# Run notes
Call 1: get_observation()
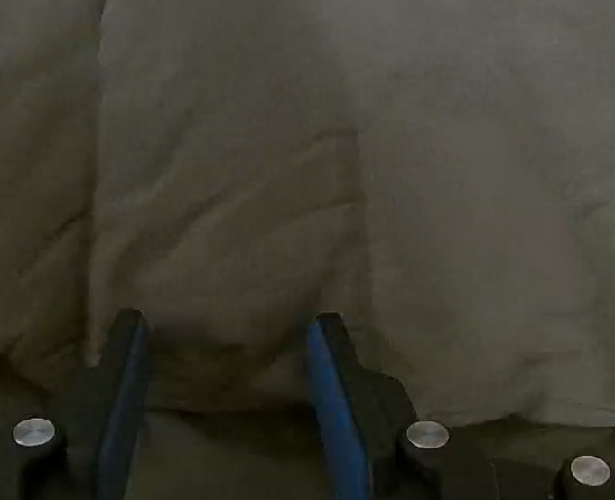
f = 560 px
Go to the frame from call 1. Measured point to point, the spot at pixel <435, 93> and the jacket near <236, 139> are 6.4 centimetres apart.
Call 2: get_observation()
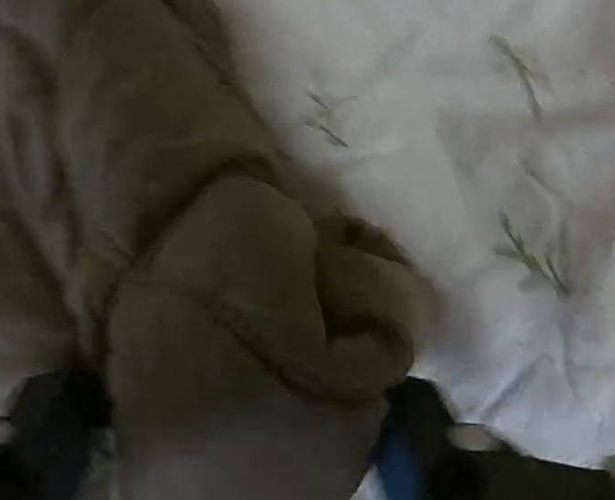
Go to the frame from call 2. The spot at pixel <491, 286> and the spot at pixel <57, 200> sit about 10.6 centimetres from each other.
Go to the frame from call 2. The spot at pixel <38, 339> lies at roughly 11.8 centimetres from the camera.
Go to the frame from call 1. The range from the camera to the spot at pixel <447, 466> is 7.6 centimetres.
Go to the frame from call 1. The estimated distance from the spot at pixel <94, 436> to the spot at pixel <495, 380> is 9.5 centimetres.
